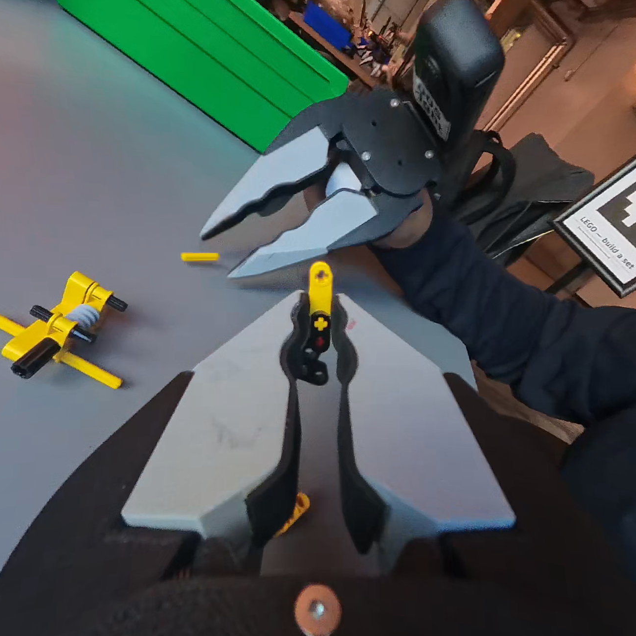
<question>Is the spot at pixel <626, 349> more distant from the camera than 10cm? (Y/N)</question>
<answer>Y.</answer>
<question>Tell me the distance between the camera and the spot at pixel <113, 579>. Measure in cm.</question>
<answer>5.5</answer>
<question>Compare the depth of the spot at pixel <190, 3> and the spot at pixel <284, 176>; which is closer to the camera?</question>
<answer>spot at pixel <284, 176></answer>
<question>Which of these two is further from the camera: the spot at pixel <468, 229>, the spot at pixel <378, 180>?</question>
<answer>spot at pixel <468, 229></answer>
<question>Based on this photo, what's the distance between the spot at pixel <378, 180> and the spot at pixel <468, 229> (cm)?</question>
<answer>15.7</answer>
<question>Estimate how far the spot at pixel <610, 524> lies from the spot at pixel <113, 579> in the physical scene. Measure in cm.</question>
<answer>34.9</answer>
